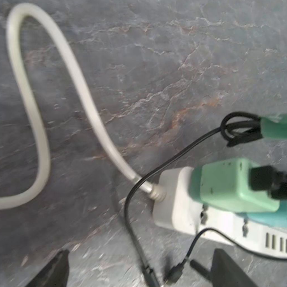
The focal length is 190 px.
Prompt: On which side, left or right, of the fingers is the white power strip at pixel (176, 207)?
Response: right

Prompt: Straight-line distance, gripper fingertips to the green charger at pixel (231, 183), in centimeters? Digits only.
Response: 7.0

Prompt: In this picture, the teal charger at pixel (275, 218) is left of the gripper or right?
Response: right

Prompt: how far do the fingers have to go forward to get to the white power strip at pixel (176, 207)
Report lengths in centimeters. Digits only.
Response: 5.0

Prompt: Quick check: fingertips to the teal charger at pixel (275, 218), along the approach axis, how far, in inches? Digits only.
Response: 1.6

